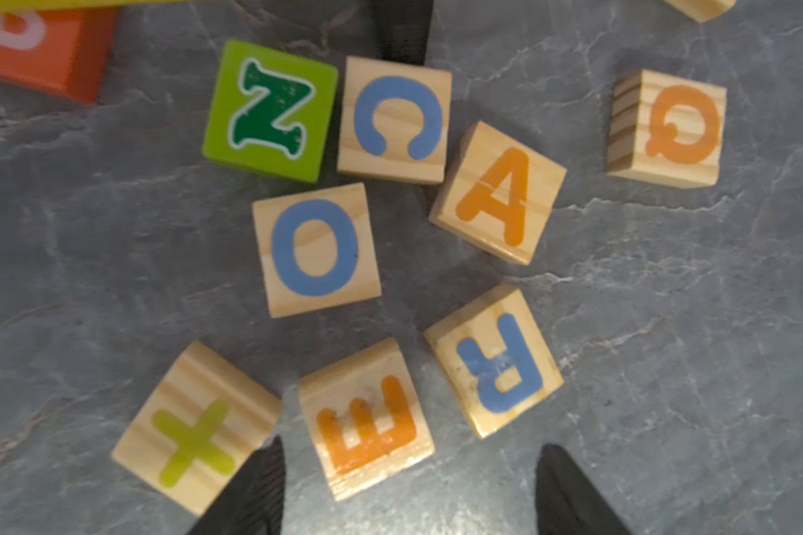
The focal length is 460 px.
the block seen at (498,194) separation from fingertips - 7 cm
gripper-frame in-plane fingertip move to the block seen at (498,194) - right by 3 cm and up by 3 cm
